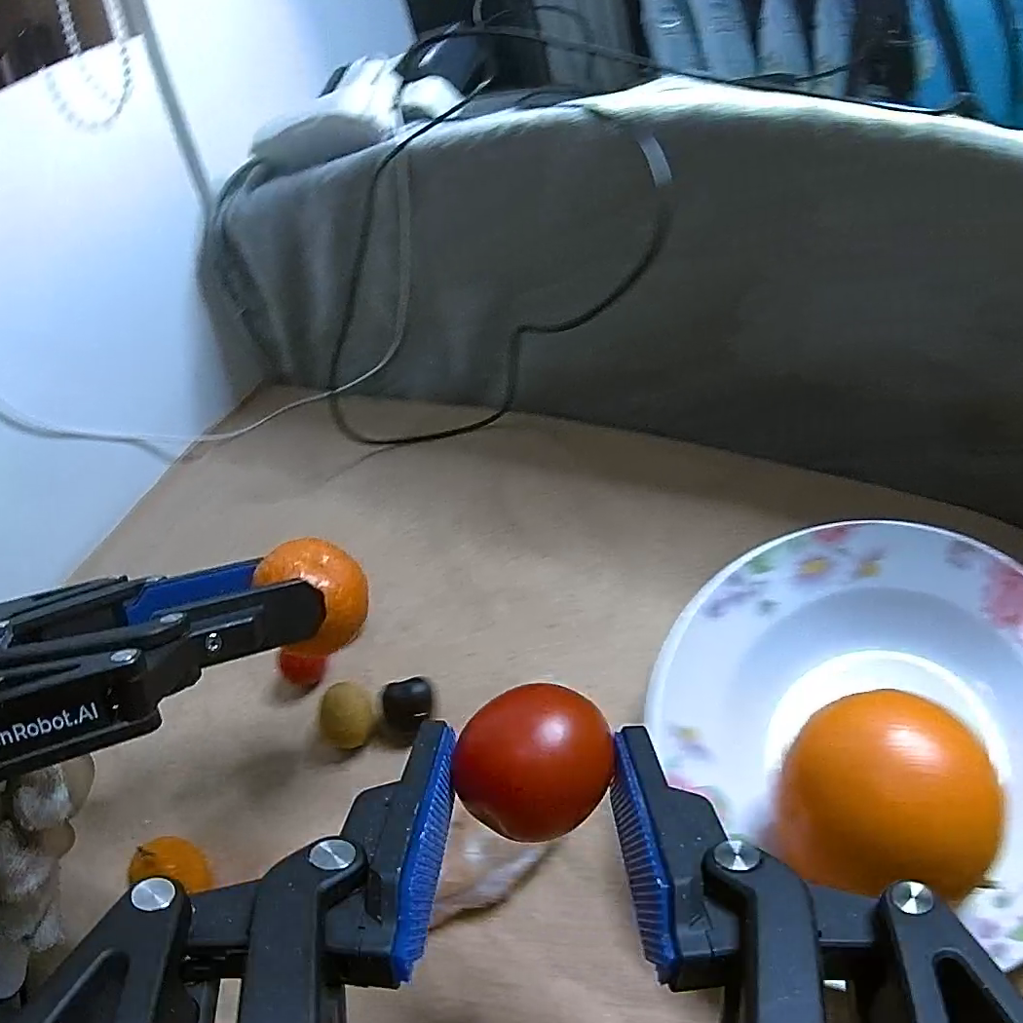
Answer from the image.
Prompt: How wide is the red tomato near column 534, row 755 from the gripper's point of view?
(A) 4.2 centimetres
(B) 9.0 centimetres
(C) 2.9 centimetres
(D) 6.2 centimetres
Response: (C)

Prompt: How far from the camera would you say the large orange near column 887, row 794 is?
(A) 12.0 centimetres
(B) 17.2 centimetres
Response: (A)

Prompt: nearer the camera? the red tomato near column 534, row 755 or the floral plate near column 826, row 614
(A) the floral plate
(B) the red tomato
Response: (B)

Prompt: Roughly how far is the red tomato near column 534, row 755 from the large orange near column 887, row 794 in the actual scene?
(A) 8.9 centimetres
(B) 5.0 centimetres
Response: (A)

